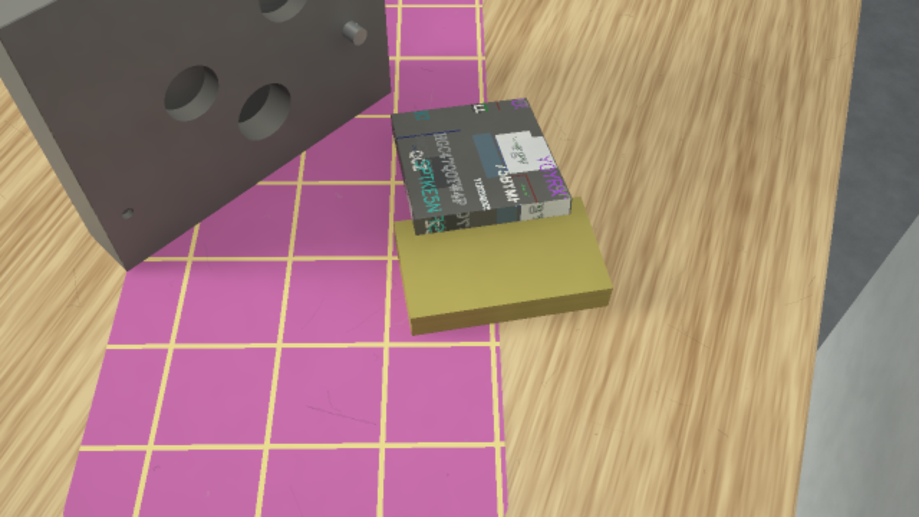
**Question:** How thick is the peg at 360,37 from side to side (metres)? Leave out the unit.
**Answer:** 0.010

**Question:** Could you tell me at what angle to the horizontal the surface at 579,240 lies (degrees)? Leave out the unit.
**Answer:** 0

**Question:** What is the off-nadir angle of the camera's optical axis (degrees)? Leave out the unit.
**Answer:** 36

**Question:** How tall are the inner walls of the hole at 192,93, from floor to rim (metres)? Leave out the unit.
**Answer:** 0.012

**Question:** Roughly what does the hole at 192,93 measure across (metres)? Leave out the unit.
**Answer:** 0.032

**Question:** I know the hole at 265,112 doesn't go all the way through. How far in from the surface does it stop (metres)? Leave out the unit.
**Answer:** 0.019

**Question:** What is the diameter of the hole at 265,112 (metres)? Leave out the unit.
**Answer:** 0.037

